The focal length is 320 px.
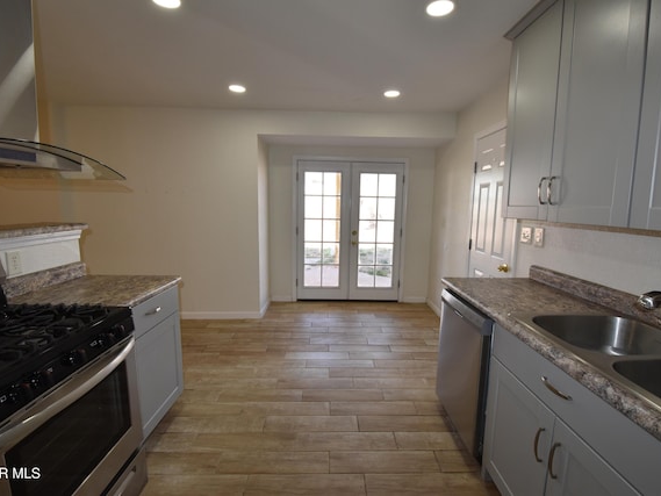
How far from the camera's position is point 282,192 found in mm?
4501

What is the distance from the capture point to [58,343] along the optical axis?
1.15 metres

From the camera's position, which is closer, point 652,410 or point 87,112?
point 652,410

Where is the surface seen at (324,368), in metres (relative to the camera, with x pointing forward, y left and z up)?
(2.83, 0.05, -1.08)

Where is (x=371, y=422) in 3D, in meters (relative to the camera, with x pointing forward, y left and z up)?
(2.16, -0.28, -1.18)

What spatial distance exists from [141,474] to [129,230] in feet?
9.79

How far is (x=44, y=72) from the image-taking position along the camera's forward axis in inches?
106

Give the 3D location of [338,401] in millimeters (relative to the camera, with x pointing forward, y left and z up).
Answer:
(2379, -61, -1147)

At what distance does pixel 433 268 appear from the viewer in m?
4.45

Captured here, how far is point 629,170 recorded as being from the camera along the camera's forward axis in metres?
1.21

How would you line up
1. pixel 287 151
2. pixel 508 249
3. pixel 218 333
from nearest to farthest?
pixel 508 249, pixel 218 333, pixel 287 151

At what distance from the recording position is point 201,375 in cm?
272

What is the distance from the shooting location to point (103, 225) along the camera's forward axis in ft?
12.6

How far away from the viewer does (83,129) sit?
364cm

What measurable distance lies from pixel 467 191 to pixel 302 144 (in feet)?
7.29

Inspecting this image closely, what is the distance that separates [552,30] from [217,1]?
5.79 feet

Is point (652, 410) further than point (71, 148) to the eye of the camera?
No

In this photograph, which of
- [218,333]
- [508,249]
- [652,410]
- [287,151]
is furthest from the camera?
[287,151]

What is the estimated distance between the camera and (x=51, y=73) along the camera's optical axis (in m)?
2.71

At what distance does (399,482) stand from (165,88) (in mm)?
3650

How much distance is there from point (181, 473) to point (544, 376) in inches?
74.0

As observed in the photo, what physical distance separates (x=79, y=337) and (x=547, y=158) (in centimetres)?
231

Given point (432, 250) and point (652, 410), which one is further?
point (432, 250)
